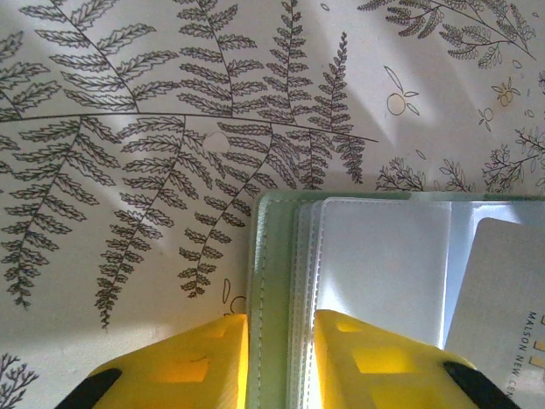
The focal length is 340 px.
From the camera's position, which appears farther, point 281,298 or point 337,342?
point 281,298

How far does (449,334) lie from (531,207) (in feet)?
0.217

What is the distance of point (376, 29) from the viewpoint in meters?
0.116

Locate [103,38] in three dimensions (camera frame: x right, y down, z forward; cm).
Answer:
(-4.1, -4.0, 8.2)

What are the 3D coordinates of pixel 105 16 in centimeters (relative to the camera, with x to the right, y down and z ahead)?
(-4.0, -4.6, 8.2)

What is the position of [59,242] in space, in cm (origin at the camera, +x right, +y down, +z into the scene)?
(-5.0, 0.9, 8.0)

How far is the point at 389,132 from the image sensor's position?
12.0 cm

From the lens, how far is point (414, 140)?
12.5 cm

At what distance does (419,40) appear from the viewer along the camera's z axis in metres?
0.125

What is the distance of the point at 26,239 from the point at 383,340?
0.083 metres

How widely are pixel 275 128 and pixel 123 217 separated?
49 mm

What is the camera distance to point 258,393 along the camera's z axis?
0.099 m

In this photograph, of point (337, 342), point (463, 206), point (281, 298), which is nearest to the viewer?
point (337, 342)

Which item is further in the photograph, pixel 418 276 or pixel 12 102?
pixel 418 276

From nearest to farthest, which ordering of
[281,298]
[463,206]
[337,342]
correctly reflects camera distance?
[337,342] < [281,298] < [463,206]

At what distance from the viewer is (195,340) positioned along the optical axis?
7.6 centimetres

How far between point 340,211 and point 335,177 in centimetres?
1.6

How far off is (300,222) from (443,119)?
3.14 inches

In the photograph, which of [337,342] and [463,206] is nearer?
[337,342]

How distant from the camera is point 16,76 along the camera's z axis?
0.247 feet

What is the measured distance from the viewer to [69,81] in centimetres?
8.0

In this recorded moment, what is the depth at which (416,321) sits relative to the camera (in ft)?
0.386

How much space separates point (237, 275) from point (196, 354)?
3.0 centimetres
